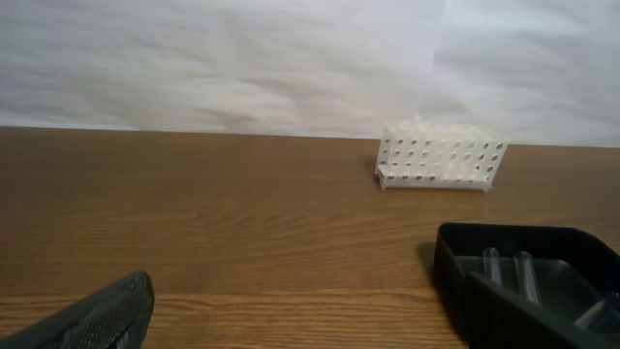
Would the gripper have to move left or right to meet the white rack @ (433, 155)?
right
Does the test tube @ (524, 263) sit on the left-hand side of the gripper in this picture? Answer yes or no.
no
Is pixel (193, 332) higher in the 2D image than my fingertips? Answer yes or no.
no
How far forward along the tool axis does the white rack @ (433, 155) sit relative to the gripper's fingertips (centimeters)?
37.8
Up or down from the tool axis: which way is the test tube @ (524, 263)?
down
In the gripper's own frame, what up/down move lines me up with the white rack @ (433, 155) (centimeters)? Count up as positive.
-11.1
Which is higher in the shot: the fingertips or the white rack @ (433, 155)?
the white rack @ (433, 155)
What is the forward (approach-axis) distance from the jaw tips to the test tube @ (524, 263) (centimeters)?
22.4
